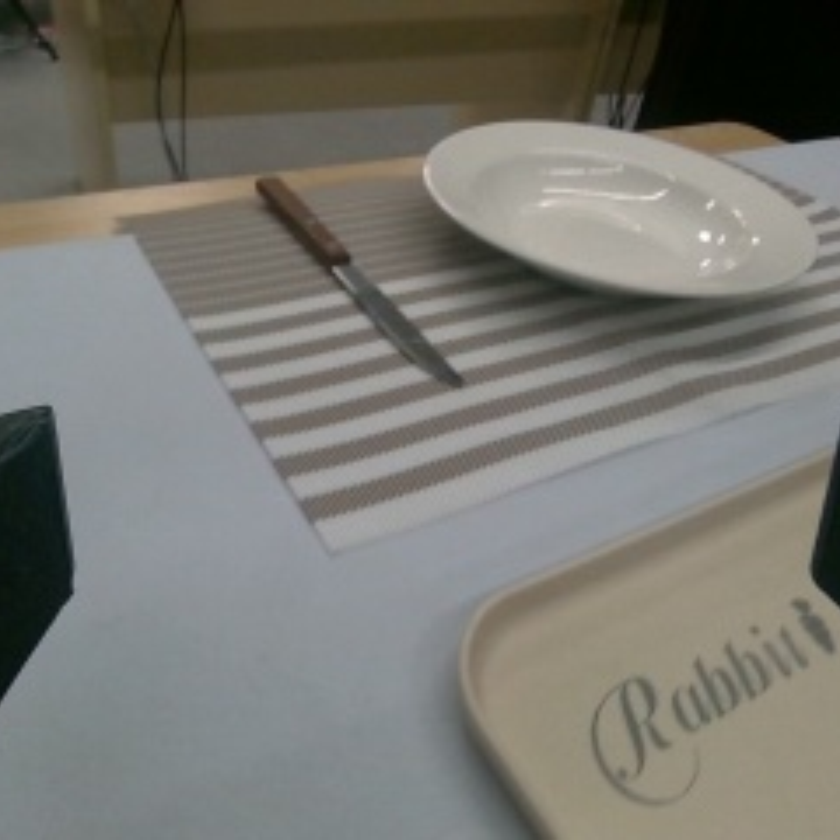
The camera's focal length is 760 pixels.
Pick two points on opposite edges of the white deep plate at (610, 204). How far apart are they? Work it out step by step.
Real size ≈ 20.5 cm
Edge pixels: (424, 173), (812, 251)
Size in pixels = √((812 − 424)² + (251 − 173)²) = 396 px
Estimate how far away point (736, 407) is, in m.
0.334
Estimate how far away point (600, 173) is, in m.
0.478
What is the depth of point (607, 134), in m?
0.494
